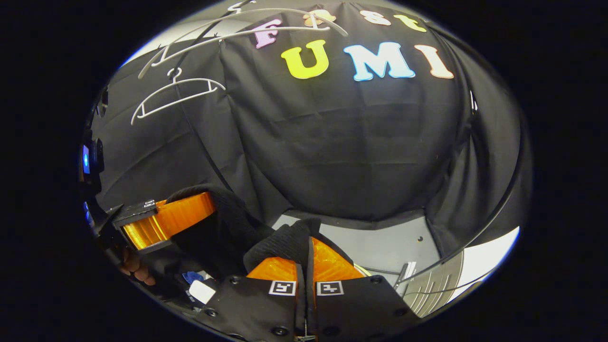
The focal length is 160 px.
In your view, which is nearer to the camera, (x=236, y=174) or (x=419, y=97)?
(x=419, y=97)

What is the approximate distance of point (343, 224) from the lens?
988 millimetres

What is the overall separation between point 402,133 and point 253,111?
82.3 centimetres

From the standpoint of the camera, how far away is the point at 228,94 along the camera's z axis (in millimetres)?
777

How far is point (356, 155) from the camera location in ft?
2.418

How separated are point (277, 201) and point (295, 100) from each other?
0.745 metres

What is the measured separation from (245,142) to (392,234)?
1.204m

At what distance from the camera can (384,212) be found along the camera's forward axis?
2.902ft

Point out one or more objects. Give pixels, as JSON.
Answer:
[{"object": "garment", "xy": [223, 227]}, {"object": "clothes", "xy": [285, 242]}]

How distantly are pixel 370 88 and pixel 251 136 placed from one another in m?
0.729

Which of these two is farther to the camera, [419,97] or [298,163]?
[298,163]

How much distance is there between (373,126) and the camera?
63.3 centimetres

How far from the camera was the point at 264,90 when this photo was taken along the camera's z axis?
724 millimetres

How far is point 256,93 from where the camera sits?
2.442 feet

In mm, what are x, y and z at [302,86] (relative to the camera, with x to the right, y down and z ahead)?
(-15, -510, 658)

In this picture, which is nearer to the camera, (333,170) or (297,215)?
(333,170)

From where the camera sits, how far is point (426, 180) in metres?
0.680

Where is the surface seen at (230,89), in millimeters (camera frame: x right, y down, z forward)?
(-490, -634, 753)
